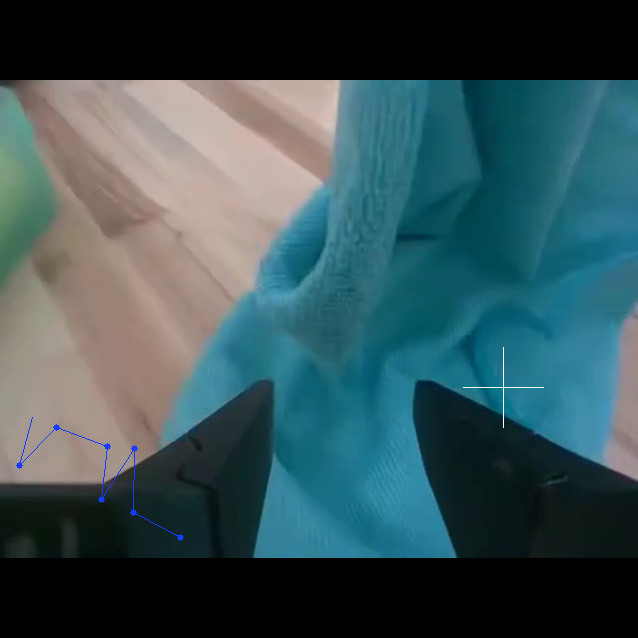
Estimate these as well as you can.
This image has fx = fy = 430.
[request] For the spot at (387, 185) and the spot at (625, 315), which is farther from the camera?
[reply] the spot at (625, 315)
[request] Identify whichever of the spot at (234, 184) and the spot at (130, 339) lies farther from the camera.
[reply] the spot at (234, 184)
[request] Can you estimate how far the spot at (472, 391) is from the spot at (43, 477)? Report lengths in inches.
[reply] 7 in
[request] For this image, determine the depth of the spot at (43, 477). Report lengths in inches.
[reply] 7 in
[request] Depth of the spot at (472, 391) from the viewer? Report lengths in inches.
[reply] 7 in
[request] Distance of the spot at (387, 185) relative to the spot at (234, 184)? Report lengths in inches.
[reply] 8 in
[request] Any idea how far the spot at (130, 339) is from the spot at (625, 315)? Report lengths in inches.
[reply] 9 in
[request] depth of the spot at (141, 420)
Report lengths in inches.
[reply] 7 in
